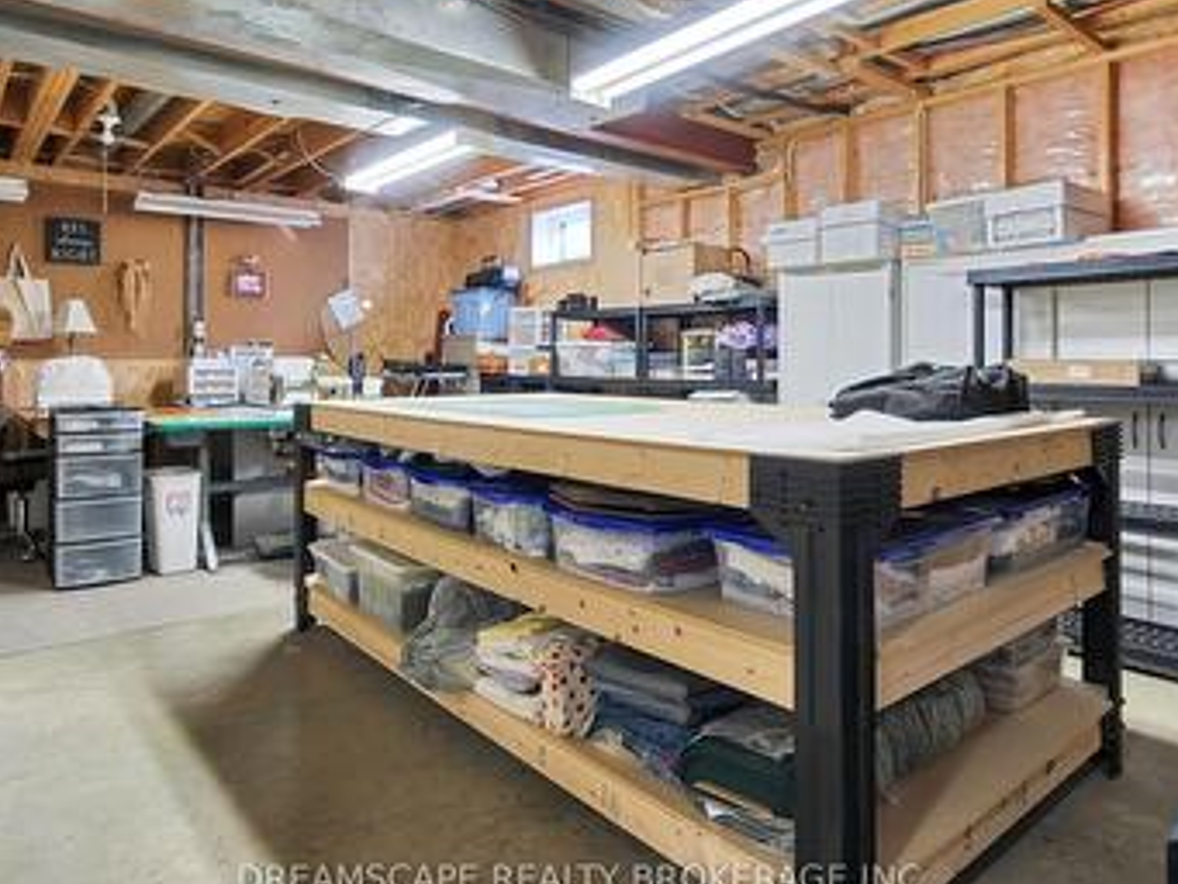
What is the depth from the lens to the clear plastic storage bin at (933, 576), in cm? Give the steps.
Opposite edges: (876, 567), (989, 567)
Real span parallel to the image plane ≈ 23.9 cm
Span in pixels = 989 − 876 = 113 px
Focal length ≈ 820 px
Distance from the camera = focal length × real span / span in pixels = 820 × 23.9 / 113 = 173.4 cm
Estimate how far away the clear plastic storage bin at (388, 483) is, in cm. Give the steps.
Opposite edges: (385, 453), (385, 506)
Real span parallel to the image plane ≈ 19.4 cm
Span in pixels = 506 − 453 = 53 px
Distance from the camera = focal length × real span / span in pixels = 820 × 19.4 / 53 = 300.2 cm
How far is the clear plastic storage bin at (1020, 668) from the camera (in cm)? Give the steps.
Opposite edges: (984, 693), (1065, 647)
Real span parallel to the image plane ≈ 24.6 cm
Span in pixels = √((1065 − 984)² + (693 − 647)²) = 93 px
Distance from the camera = focal length × real span / span in pixels = 820 × 24.6 / 93 = 216.9 cm
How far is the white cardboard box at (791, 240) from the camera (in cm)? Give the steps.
Opposite edges: (764, 242), (819, 242)
Real span parallel to the image plane ≈ 29.7 cm
Span in pixels = 819 − 764 = 55 px
Distance from the camera = focal length × real span / span in pixels = 820 × 29.7 / 55 = 442.8 cm
